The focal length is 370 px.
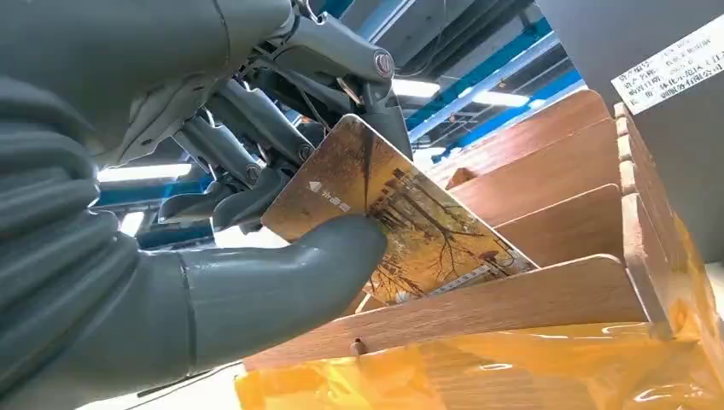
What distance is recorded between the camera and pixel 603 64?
9.43 inches

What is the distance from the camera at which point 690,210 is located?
24.5cm

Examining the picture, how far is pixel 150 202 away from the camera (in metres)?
4.02

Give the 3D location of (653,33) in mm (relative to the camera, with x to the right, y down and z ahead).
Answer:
(171, -108, 221)

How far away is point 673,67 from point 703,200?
90mm

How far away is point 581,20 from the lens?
9.31 inches

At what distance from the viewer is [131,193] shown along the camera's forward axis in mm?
3893

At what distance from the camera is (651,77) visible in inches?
9.03

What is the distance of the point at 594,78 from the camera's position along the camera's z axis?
0.24 metres

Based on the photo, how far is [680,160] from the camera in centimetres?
23.8

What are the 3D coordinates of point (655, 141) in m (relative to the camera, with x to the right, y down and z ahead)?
(0.188, -0.046, 0.241)

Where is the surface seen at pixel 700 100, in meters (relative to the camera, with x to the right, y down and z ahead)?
(0.200, -0.068, 0.221)

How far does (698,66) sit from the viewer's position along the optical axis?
216mm
